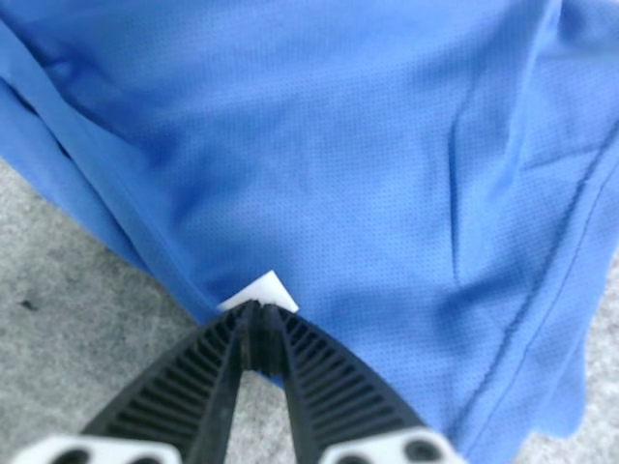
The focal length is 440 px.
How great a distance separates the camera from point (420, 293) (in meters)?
0.14

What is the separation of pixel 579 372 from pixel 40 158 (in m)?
0.18

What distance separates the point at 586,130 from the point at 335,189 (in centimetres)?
8.9

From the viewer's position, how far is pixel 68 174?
128 mm

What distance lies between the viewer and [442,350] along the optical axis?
0.455 ft

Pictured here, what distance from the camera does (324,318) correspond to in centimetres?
13.7

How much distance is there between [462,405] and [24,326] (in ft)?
0.46

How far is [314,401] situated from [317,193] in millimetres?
72

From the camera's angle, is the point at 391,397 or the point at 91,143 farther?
the point at 91,143

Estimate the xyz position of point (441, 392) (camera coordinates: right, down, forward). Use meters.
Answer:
(0.043, 0.051, 0.137)

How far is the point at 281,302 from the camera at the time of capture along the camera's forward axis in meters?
0.13

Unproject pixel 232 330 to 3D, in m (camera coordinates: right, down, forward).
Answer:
(-0.018, 0.026, 0.112)

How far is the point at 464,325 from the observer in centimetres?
14.1

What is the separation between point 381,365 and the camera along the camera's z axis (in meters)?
0.14

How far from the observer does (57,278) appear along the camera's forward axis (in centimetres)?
14.0

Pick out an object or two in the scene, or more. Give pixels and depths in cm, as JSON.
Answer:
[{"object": "small white tag", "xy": [263, 293], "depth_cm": 12.9}]
